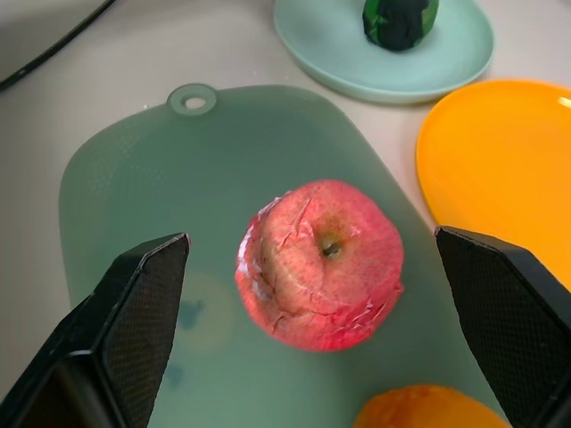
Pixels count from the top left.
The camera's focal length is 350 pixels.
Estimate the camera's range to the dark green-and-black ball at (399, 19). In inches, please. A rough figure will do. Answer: 12in or so.
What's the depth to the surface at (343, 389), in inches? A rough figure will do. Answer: Depth: 7in.
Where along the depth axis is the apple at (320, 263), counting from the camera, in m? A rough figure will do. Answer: It's 0.15m away.
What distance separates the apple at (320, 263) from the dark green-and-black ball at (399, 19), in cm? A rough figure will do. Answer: About 25cm, straight-line.
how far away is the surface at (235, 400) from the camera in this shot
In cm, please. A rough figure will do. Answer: 17cm from the camera.
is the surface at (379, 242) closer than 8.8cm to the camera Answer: No.
